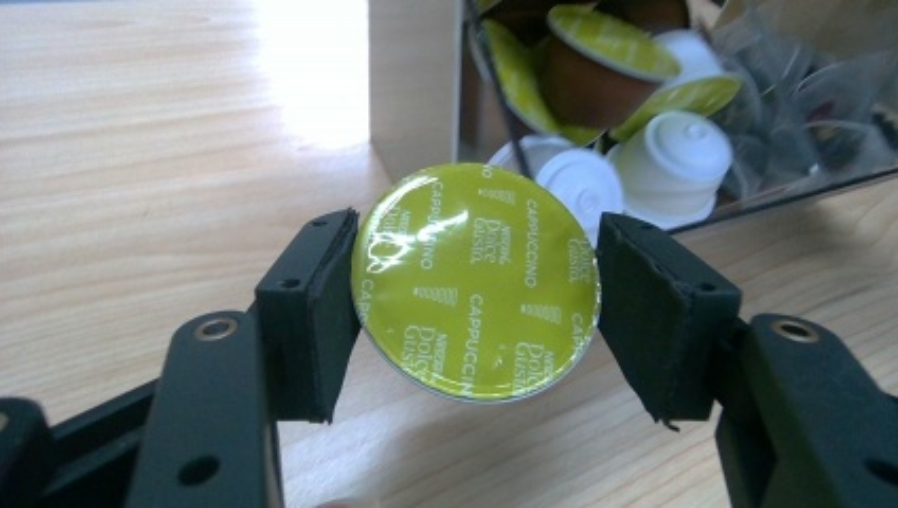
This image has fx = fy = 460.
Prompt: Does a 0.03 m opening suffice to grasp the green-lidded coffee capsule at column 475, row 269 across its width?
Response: No

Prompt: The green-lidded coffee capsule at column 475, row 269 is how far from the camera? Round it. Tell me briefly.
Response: Somewhere near 0.09 m.

